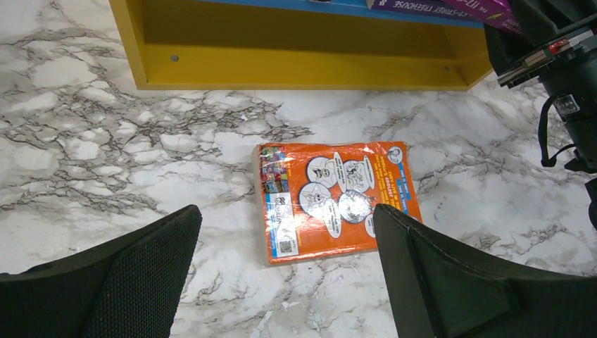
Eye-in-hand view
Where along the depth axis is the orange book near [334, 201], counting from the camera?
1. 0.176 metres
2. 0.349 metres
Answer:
2
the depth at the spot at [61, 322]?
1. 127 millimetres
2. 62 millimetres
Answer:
2
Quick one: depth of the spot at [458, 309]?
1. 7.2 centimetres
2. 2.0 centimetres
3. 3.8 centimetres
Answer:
1
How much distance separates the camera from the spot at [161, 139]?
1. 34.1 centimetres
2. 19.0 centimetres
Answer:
1
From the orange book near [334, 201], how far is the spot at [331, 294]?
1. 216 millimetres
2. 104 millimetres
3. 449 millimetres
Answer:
2
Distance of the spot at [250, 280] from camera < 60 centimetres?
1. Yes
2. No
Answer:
1
